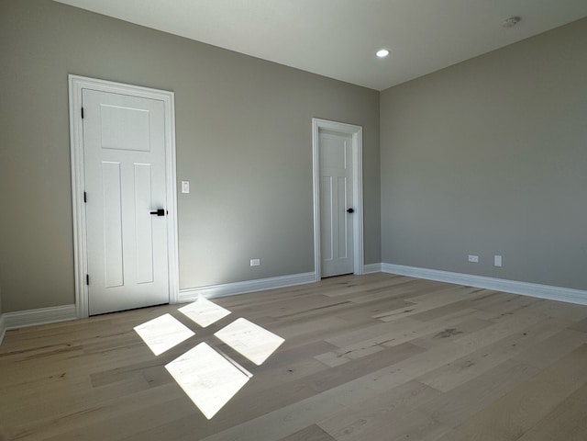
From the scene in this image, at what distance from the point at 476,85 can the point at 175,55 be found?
11.9 ft

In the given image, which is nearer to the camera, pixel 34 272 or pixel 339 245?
pixel 34 272

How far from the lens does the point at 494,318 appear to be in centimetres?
311

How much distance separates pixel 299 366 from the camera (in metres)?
2.18

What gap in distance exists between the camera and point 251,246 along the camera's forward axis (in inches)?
168

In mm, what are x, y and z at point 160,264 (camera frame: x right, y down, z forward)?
(-1401, 461, 3645)

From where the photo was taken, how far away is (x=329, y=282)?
4.77m

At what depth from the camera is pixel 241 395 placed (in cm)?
183

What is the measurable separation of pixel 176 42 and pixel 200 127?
0.91 metres

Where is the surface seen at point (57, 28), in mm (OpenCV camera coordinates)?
(-2138, -1731, 3121)

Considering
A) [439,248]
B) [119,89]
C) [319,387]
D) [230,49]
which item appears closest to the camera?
[319,387]

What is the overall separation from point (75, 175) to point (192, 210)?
114cm

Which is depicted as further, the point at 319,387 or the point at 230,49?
the point at 230,49

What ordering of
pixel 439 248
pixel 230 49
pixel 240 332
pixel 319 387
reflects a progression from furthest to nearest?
pixel 439 248 > pixel 230 49 > pixel 240 332 > pixel 319 387

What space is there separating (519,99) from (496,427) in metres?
3.74

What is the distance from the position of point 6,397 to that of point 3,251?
1.57 m

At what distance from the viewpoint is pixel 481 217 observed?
171 inches

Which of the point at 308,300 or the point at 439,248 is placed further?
the point at 439,248

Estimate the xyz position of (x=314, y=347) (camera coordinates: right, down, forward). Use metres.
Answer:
(0.15, 0.91, 2.47)

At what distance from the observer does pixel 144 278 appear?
356 centimetres

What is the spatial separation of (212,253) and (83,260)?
4.17 ft

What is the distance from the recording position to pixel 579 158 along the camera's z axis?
139 inches

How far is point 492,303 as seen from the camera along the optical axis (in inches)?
142
